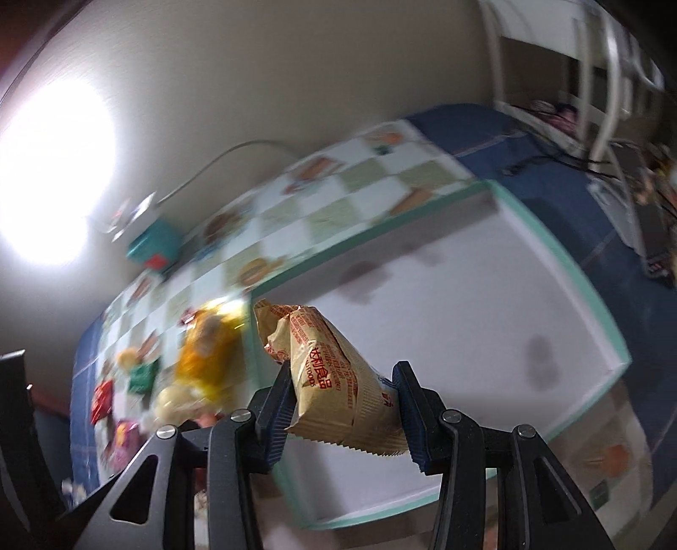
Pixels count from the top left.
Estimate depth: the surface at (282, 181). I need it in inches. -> 15.3 in.
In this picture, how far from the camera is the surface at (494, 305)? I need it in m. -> 0.197 m.
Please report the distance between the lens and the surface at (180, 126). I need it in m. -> 0.285 m.
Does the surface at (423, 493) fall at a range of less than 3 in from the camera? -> No.
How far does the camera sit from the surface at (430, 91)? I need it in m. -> 0.356 m.
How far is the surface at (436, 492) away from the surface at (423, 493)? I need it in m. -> 0.010 m.
